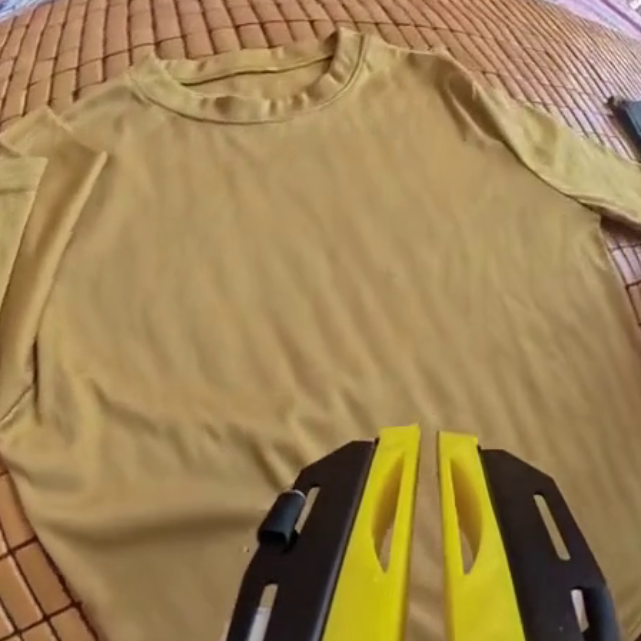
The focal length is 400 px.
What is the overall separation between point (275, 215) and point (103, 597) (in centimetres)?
25.2

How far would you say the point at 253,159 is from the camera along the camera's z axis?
0.972ft

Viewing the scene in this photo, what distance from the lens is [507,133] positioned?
34.9 centimetres

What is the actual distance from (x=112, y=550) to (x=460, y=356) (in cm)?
24.4

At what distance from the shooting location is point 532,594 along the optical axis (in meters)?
0.05

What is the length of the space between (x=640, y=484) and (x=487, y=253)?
0.779 ft

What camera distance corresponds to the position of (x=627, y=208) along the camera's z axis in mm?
362

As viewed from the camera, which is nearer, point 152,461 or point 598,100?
point 152,461

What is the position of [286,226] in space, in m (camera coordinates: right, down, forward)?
(-0.024, -0.063, 0.278)

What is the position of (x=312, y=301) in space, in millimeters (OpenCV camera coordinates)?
(-5, -12, 260)

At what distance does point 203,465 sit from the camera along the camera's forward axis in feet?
0.70

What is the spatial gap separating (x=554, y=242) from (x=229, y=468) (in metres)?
0.31

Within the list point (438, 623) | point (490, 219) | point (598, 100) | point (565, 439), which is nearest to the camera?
point (438, 623)

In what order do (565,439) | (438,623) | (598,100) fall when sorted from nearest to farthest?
(438,623)
(565,439)
(598,100)

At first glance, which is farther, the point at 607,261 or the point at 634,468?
the point at 607,261

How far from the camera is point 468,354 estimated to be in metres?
0.26

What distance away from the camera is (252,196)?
28.4 cm

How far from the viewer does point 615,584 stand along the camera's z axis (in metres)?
0.21

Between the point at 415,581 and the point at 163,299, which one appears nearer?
the point at 415,581

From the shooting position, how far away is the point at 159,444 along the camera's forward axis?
0.701 feet

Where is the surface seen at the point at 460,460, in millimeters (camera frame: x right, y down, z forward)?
(36, 36, 98)

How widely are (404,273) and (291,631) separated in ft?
0.80

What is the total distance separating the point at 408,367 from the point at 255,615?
203 mm
